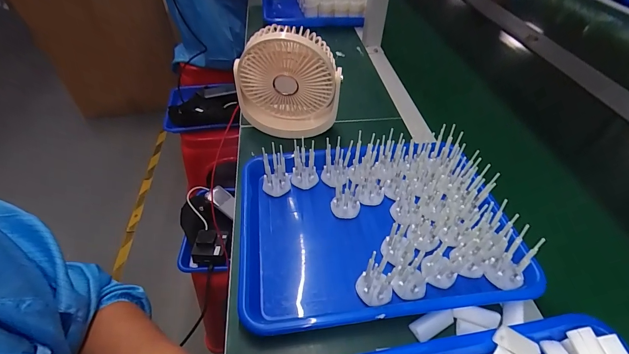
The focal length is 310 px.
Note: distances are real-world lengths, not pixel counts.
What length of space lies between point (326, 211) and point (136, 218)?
3.687 ft

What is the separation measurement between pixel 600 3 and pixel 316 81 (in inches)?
51.94

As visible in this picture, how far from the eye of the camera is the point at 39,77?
1367mm

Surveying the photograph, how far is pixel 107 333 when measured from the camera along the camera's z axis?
294 mm

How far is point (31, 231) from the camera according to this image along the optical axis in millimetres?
279

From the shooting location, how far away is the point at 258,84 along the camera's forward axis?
0.470m

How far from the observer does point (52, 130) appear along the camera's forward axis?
142.3 centimetres

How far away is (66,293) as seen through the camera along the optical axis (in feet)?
0.893

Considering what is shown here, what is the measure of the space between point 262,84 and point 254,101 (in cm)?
3.8

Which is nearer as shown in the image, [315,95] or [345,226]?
[345,226]

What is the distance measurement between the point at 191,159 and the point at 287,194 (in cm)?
64.5

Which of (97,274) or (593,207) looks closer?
(97,274)

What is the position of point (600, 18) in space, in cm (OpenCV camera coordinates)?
(106.2, -58.8, 114.7)

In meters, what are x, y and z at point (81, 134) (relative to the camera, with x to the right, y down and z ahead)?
(-1.129, -0.204, 1.500)

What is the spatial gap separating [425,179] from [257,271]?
0.848 ft

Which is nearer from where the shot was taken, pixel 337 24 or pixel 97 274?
pixel 97 274

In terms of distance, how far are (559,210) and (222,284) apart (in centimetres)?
147.3

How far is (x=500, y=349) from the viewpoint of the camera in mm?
282

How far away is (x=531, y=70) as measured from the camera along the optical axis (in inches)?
44.97

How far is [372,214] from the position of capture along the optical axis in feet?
1.382

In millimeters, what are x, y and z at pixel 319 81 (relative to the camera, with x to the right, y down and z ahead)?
(8, -145, 466)

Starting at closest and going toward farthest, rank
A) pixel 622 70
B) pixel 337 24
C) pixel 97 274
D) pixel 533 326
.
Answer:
pixel 533 326
pixel 97 274
pixel 337 24
pixel 622 70

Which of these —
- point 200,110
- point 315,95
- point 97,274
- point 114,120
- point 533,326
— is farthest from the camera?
point 114,120
